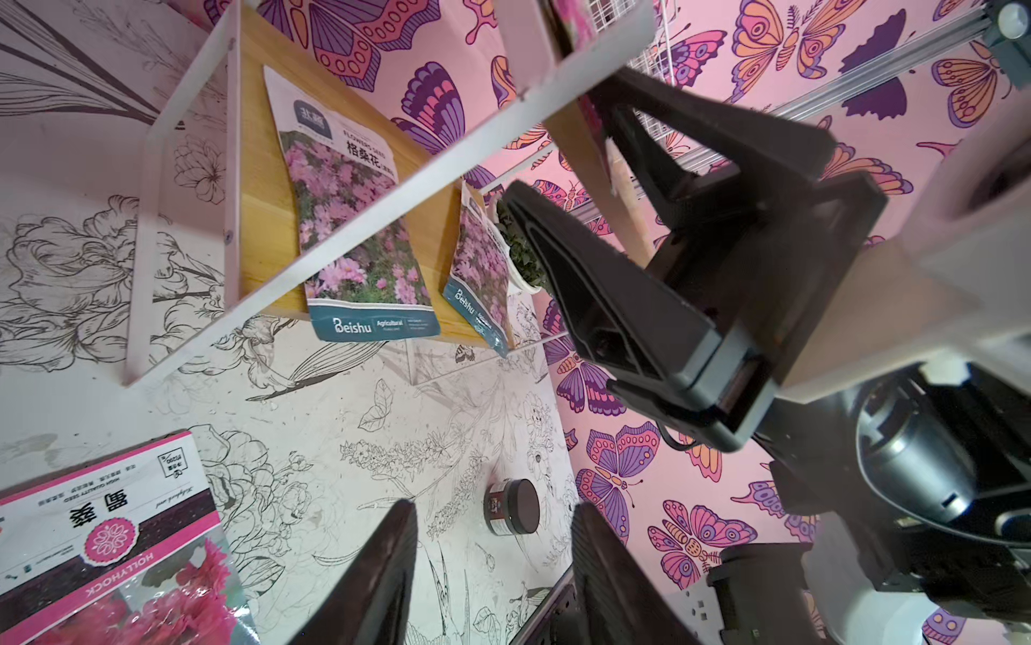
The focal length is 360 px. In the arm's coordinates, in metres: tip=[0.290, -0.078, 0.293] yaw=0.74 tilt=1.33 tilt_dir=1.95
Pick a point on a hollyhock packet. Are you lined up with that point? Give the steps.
Hollyhock packet: pixel (367, 294)
Going straight down, the gripper lands at: (116, 577)
Error right in the image: about 0.011 m
Error up in the image: about 0.140 m
Image right, in the arm's axes = (cos(yaw), sin(yaw)) = (cos(0.74), sin(0.74)) = (0.738, 0.674)
Image up, in the arm's axes = (-sin(yaw), cos(yaw)) = (-0.674, 0.738)
Move = error right * image right + error up * image up = 0.011 * (0.738, 0.674) + 0.140 * (-0.674, 0.738) = (-0.086, 0.111) m
Target = tip + move = (0.290, -0.078) + (-0.086, 0.111) = (0.204, 0.033) m
Distance to move = sqrt((-0.086)^2 + 0.111^2) = 0.140 m
Lined up (within 0.02 m)? 0.140 >= 0.02, so no
